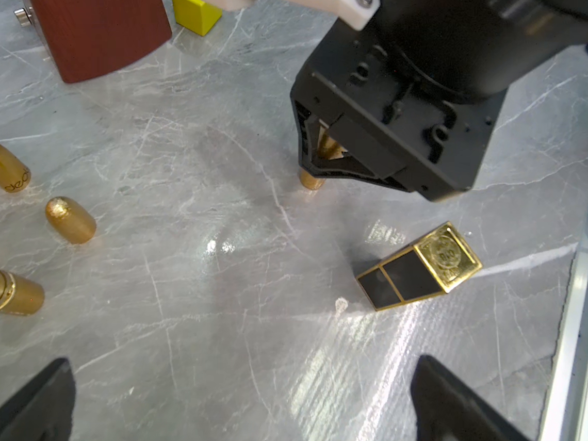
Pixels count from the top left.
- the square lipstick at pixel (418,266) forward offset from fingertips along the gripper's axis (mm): 61
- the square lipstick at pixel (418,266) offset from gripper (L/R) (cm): right 7.8
